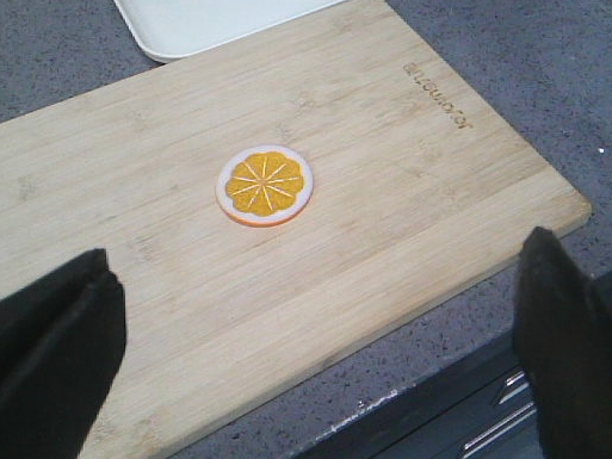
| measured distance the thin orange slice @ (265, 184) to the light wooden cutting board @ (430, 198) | 97 mm. |
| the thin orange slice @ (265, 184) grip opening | 56 mm. |
